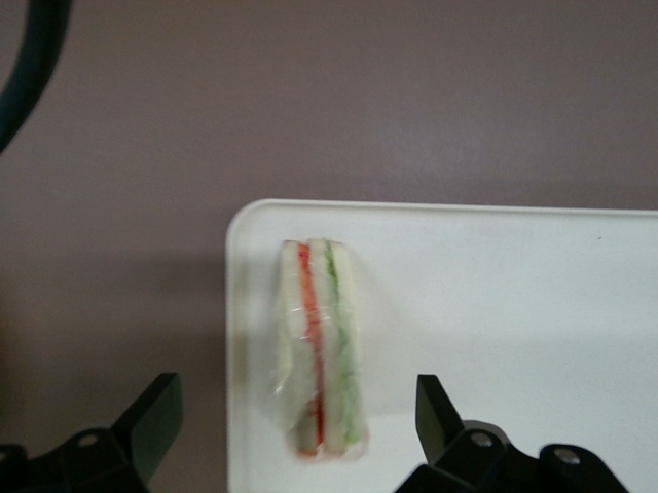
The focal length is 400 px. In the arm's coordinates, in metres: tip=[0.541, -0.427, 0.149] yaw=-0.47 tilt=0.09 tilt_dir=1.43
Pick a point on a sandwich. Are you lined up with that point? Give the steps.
Sandwich: at (320, 338)
Where the gripper would land: (316, 321)
Error right in the image ≈ 0.003 m
Error up in the image ≈ -0.010 m
Image right, in the arm's axes = (cos(yaw), sin(yaw)) = (cos(-0.47), sin(-0.47)) = (0.892, -0.453)
Image up, in the arm's axes = (-sin(yaw), cos(yaw)) = (0.453, 0.892)
Move = error right × image right + error up × image up = 0.003 × (0.892, -0.453) + (-0.010) × (0.453, 0.892) = (-0.002, -0.010) m
Target = tip + move = (0.541, -0.427) + (-0.002, -0.010) = (0.539, -0.437) m
Length of the move = √((-0.002)² + (-0.010)²) = 0.010 m
Lined up (within 0.02 m)? 0.010 < 0.02, so yes
